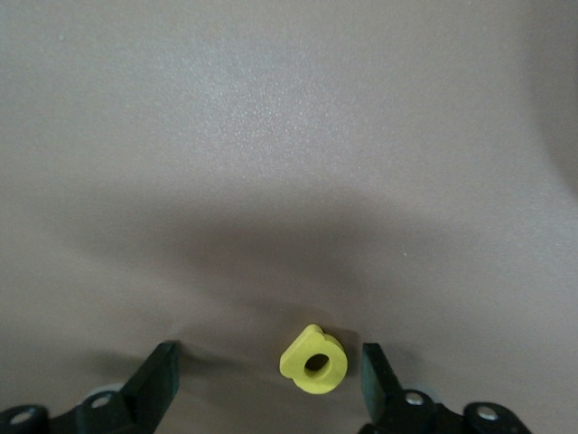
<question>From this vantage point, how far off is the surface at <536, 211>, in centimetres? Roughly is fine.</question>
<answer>15</answer>
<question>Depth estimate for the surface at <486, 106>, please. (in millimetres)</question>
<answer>140</answer>
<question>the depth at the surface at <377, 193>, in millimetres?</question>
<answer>144</answer>
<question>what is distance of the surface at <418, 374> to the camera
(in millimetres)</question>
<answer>157</answer>
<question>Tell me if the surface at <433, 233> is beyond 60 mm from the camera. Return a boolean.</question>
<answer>true</answer>
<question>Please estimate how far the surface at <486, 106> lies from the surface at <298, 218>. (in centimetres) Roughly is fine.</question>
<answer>9</answer>
